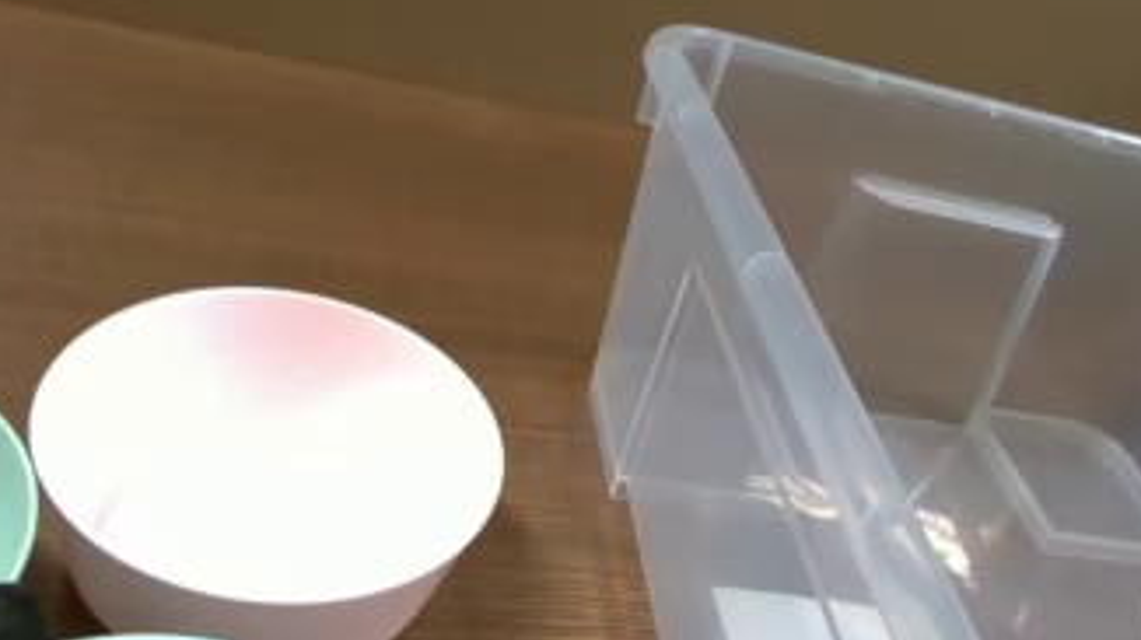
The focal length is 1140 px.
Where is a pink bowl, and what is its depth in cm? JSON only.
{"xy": [267, 445], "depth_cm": 34.4}
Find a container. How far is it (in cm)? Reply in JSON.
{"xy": [967, 424], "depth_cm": 47.8}
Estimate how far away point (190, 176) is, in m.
0.473
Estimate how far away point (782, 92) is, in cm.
39.8
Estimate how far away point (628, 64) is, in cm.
63.0
